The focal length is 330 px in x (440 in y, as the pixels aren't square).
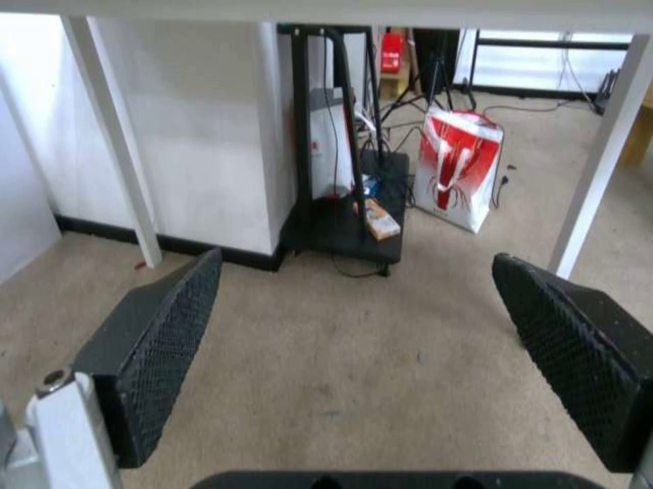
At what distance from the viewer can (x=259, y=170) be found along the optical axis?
984mm

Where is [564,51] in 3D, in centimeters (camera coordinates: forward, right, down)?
(236.9, 173.3, -107.1)

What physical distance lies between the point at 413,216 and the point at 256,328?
2.448 ft

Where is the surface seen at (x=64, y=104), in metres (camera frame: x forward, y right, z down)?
(1.058, -0.850, -0.346)

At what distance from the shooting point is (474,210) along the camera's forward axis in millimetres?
1257

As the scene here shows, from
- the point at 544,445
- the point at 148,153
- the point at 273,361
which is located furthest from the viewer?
the point at 148,153

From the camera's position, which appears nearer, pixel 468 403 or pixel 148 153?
pixel 468 403

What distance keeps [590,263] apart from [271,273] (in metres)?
1.13

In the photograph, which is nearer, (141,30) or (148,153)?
(141,30)

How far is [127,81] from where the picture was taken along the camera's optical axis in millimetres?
961

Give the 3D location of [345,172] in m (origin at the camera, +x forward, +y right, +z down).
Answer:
(1.182, 0.067, -0.200)

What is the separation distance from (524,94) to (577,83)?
0.35 meters

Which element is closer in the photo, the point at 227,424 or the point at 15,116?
the point at 227,424

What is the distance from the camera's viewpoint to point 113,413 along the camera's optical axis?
67 mm

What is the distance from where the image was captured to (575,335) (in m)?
0.08

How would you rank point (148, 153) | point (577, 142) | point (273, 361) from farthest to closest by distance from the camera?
point (577, 142) > point (148, 153) > point (273, 361)

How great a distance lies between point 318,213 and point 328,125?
24.6 cm

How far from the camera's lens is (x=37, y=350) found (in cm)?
91.6

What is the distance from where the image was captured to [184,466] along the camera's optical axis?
69.8 cm

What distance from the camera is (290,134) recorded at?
44.46 inches

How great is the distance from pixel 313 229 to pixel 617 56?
2.56 meters

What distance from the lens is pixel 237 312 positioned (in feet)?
3.30

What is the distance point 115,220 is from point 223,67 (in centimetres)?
69.1
